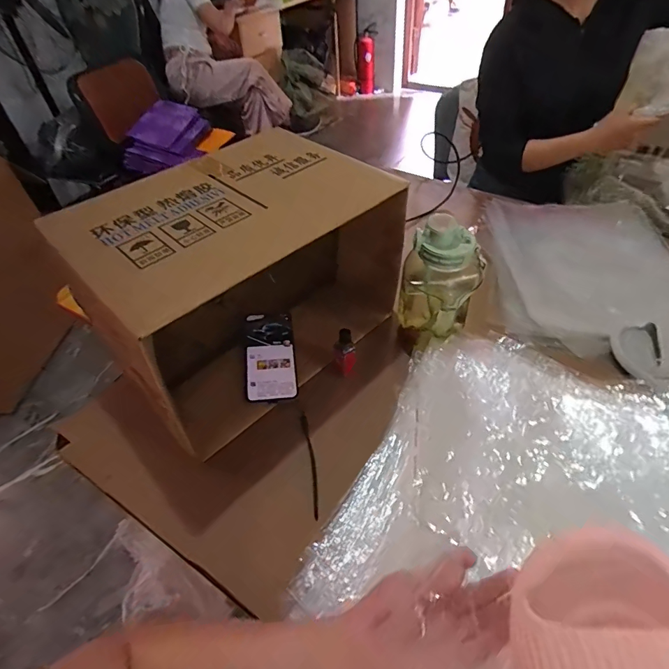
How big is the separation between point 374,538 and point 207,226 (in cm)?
39.5

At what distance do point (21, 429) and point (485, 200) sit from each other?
1.641 m

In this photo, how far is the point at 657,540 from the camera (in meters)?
0.427

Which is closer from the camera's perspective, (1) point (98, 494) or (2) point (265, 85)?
(1) point (98, 494)

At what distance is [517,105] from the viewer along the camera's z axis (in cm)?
102.8

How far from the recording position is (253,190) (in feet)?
1.779

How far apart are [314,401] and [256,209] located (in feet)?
0.902

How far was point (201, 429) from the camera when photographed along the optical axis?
0.560m

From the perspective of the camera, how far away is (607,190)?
0.911m

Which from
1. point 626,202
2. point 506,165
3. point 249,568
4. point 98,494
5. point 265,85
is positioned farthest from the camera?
point 265,85

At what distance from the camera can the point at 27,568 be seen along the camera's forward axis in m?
1.109

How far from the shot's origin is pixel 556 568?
273 millimetres

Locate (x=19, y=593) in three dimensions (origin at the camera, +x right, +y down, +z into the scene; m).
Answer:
(-0.837, 0.687, 1.093)

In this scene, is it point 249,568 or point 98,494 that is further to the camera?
point 98,494

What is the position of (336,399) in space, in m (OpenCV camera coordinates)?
(0.003, 0.095, 0.606)

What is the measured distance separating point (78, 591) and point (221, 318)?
38.37 inches

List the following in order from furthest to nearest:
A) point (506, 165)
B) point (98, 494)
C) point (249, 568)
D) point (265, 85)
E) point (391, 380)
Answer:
point (265, 85), point (98, 494), point (506, 165), point (391, 380), point (249, 568)

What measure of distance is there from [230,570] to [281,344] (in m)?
0.305

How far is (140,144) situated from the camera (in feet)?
5.213

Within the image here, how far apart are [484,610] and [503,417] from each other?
0.790 feet

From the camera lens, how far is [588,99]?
1.010m

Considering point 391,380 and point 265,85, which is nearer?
point 391,380

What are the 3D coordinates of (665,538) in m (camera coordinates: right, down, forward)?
(0.343, 0.211, 0.426)
